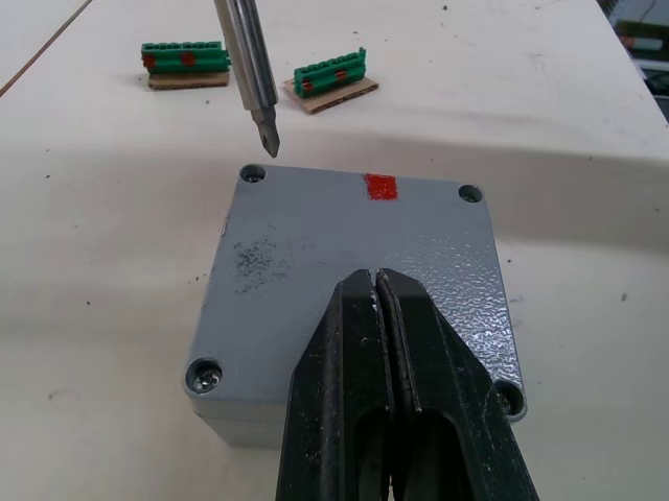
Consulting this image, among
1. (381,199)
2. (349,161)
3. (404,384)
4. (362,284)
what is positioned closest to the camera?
(404,384)

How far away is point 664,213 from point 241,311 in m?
0.233

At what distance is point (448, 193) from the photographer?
0.125 metres

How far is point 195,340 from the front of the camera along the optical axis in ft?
0.309

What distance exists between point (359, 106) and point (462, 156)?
6.6cm

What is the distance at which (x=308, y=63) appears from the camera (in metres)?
0.261

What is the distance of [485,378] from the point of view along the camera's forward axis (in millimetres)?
67

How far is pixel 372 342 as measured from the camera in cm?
6.9

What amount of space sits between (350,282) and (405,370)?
3.6cm

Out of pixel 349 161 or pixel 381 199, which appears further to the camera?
pixel 349 161

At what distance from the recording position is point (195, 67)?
0.231 meters

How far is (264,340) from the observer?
3.80 inches

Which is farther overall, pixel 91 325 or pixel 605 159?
pixel 605 159

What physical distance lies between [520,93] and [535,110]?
0.057ft

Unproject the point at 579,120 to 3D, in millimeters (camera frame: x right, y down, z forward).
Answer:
(154, -81, 256)

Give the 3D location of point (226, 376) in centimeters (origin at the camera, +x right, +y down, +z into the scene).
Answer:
(-2.4, 2.8, 9.0)

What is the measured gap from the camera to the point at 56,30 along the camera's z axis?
0.259 m
